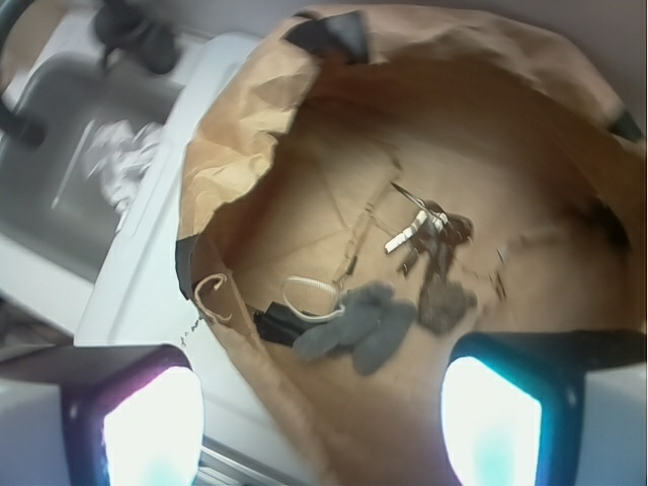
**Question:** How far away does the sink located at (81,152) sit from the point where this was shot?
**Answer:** approximately 303 mm

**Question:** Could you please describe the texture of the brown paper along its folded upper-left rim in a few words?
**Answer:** Crinkled and creased

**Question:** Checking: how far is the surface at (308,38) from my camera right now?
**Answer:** approximately 141 mm

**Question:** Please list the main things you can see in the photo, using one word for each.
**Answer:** Bag, sink, counter, gripper, cloth, handle

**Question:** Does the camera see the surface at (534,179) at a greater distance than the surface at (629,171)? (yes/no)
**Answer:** yes

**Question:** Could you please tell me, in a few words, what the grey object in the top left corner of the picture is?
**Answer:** A grey sink basin

